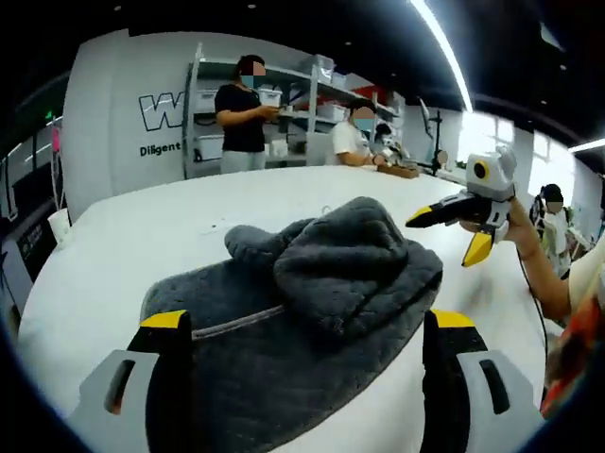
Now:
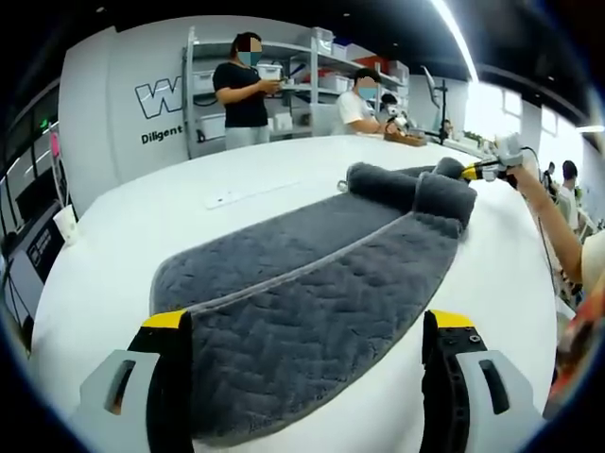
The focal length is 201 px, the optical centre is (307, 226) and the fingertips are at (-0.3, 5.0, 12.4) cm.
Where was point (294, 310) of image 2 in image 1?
[282, 342]
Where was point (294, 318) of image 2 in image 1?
[281, 350]
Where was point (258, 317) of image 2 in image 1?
[247, 348]
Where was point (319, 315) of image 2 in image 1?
[305, 348]
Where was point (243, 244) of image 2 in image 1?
[233, 274]
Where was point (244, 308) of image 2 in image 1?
[233, 338]
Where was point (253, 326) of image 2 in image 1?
[242, 355]
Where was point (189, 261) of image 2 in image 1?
[180, 287]
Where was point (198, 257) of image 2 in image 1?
[189, 283]
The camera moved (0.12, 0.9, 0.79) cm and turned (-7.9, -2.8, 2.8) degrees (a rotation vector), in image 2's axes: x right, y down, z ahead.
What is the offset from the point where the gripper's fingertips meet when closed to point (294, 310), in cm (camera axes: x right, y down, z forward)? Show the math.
Match in image 1: (282, 342)
Lens distortion: too large to triangulate
Depth by eye ≈ 15.3 cm
Right of the camera ≈ -1.0 cm
Down from the camera ≈ 6.8 cm
From the fingertips = (right, down, depth) − fingertips = (-1.0, 6.8, 15.3) − (-0.3, 5.0, 12.4) = (-0.7, 1.8, 2.9) cm
Between the fingers? no
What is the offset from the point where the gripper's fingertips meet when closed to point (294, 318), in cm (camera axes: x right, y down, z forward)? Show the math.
Match in image 1: (281, 350)
Lens distortion: too large to triangulate
Depth by eye ≈ 14.6 cm
Right of the camera ≈ -1.0 cm
Down from the camera ≈ 7.3 cm
From the fingertips = (right, down, depth) − fingertips = (-1.0, 7.3, 14.6) − (-0.3, 5.0, 12.4) = (-0.7, 2.3, 2.2) cm
Between the fingers? no
